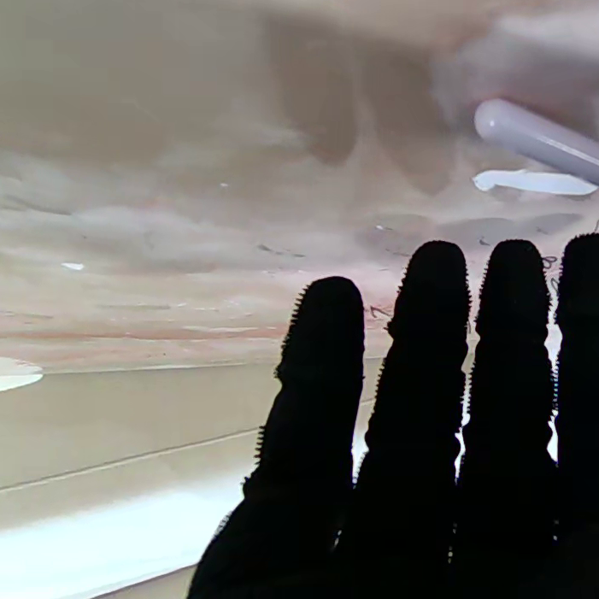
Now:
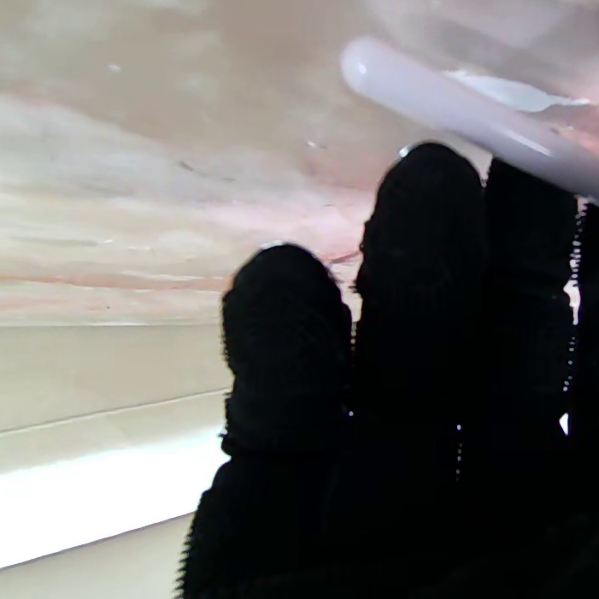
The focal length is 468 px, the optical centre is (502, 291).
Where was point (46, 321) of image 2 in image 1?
[105, 368]
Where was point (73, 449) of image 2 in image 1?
[132, 490]
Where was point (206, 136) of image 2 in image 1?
[288, 226]
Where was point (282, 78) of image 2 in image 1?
[365, 184]
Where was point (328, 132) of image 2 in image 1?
[396, 218]
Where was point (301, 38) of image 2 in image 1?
[387, 157]
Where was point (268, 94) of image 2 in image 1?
[350, 195]
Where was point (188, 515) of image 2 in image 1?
hidden
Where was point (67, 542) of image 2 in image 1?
[126, 580]
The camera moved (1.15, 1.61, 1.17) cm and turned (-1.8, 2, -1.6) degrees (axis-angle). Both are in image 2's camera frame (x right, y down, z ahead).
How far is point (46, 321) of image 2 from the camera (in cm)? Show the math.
Same point in image 1: (105, 368)
Lens distortion: too large to triangulate
Depth by eye ≈ 31.7 cm
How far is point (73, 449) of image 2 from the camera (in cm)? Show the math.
Same point in image 1: (132, 490)
Lens distortion: too large to triangulate
Depth by eye ≈ 31.0 cm
